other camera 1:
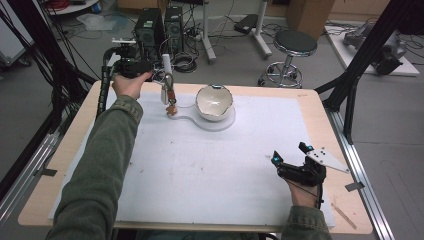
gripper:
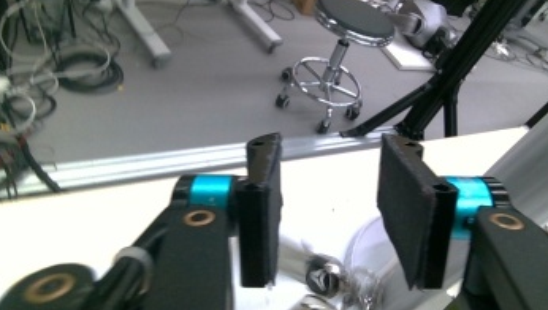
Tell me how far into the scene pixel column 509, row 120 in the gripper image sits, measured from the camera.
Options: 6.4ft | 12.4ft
6.4ft
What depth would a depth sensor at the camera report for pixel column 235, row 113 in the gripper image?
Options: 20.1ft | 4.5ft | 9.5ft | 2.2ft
4.5ft
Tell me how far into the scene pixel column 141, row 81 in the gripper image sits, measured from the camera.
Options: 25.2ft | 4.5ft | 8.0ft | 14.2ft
4.5ft
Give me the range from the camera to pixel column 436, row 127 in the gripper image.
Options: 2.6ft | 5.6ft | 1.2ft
5.6ft
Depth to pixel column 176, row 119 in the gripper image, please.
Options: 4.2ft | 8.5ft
4.2ft
